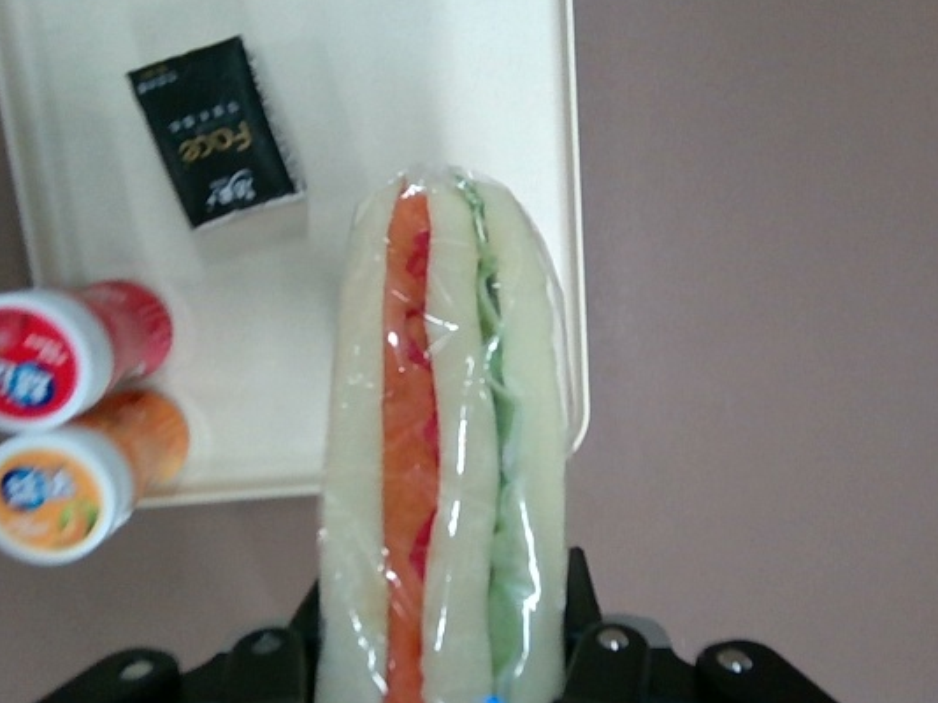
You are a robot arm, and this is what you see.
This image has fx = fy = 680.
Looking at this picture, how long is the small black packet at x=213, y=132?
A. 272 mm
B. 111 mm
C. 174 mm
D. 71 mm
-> D
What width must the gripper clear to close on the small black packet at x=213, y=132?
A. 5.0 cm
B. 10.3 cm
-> A
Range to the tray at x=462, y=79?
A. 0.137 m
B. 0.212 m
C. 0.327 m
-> C
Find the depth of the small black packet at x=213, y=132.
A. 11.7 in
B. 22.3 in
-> A
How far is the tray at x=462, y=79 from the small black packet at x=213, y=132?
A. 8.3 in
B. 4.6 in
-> B
